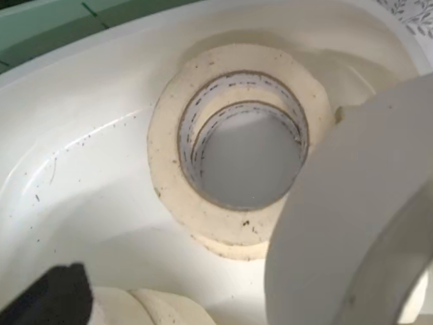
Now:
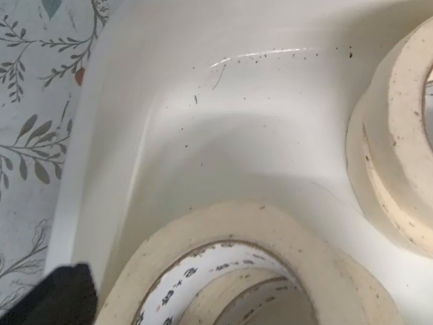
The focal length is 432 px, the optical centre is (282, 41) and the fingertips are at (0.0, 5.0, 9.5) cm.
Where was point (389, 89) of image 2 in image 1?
[149, 150]
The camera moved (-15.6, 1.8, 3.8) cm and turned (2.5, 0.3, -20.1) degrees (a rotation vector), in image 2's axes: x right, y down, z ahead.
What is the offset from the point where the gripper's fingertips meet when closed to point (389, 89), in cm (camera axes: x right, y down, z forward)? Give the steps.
Match in image 1: (149, 150)
Lens distortion: small
Corrected for the turn = (149, 150) rotated by (-2.5, -0.3, 20.1) degrees = (112, 116)
Disparity in x = 112 − 389 = -277 px
Pixels from centre = 112 − 282 = -170 px
Depth = (focal length × move right − pixels from centre × move ahead) / disparity = (432 × (-15.6) − (-170) × 3.8) / (-277) = (-6739.2 − (-646)) / (-277) = -6093.2 / (-277) = 22.0 cm
Right of the camera ≈ 5.5 cm
Down from the camera ≈ 2.3 cm
Offset = (right, down, depth) − fingertips = (5.5, 2.3, 22.0) − (0.0, 5.0, 9.5) = (5.5, -2.7, 12.5) cm
Would closing now pinch that exact spot? no
